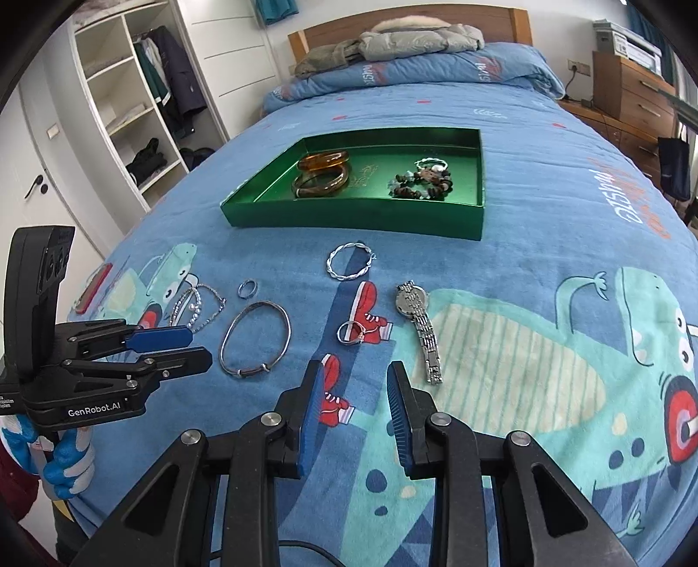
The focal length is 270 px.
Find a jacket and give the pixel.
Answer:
(415, 44)

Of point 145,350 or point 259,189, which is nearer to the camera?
point 145,350

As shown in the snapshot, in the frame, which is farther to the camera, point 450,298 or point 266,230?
point 266,230

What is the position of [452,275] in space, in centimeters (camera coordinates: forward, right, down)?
(19.2, 7.3, -1.6)

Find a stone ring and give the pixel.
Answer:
(351, 334)

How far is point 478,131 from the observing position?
0.955 feet

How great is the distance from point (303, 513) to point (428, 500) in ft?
0.245

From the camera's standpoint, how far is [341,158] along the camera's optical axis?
0.329m

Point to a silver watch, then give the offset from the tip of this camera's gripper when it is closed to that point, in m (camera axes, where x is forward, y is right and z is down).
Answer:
[421,329], offset (0.045, 0.043, -0.015)

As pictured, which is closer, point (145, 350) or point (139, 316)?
point (145, 350)

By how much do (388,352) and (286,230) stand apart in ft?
0.592

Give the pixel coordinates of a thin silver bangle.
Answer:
[255, 340]

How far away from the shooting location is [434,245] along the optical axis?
0.215m

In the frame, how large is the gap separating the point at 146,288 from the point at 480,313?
0.426 metres

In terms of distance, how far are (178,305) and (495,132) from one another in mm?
573

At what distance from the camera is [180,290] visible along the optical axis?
0.920 ft

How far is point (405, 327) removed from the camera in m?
0.180

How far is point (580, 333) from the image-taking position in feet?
0.444

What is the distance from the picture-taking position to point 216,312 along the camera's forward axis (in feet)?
0.780

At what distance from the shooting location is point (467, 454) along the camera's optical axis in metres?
0.060

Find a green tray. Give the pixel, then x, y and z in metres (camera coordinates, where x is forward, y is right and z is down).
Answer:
[349,218], at (0.245, -0.006, -0.074)

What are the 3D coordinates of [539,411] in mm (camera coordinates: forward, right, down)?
(119, 107, 66)

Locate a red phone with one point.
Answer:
(94, 288)
